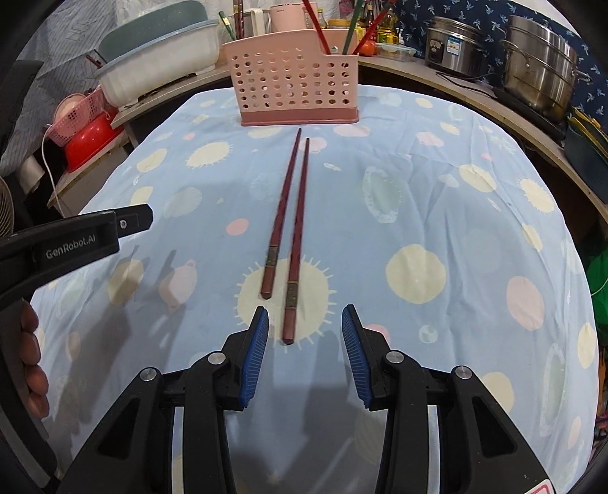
Let me know whether the surface at (451,163) is farther from the camera than 140 mm.
1. Yes 2. No
1
Let me know whether the tablecloth @ (437,197) is farther from the camera than 460 mm.
1. Yes 2. No
2
Let me know whether the surface at (174,341) is farther from the camera than 70 mm.
1. No 2. Yes
2
Let me know whether the pink holder @ (292,87) is farther from the camera than 500 mm.
1. No 2. Yes
1
Let me know whether the surface at (383,296) is farther from the camera than 300 mm.
1. No 2. Yes
1
Let me know whether the surface at (359,310) is farther from the camera than 270 mm.
1. No 2. Yes
1
How far away from the viewer does the surface at (157,329) sit?
1. 88 mm 2. 141 mm 3. 55 mm
2
